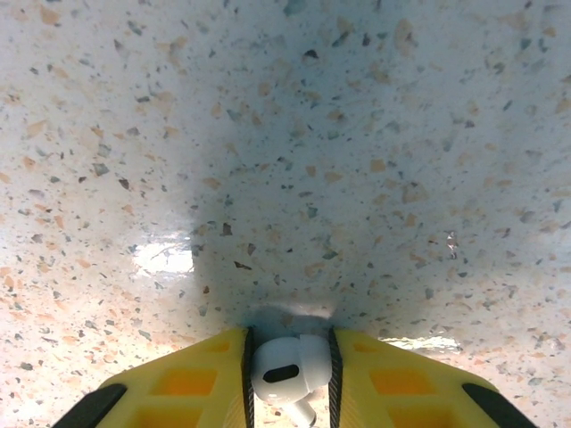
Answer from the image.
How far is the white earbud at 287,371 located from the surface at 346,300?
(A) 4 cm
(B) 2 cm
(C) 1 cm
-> B
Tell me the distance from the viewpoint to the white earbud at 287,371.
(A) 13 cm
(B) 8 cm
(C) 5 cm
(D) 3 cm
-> B
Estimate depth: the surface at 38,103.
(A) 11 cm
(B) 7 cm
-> B
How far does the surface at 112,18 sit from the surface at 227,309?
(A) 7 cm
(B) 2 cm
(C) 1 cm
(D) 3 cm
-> A
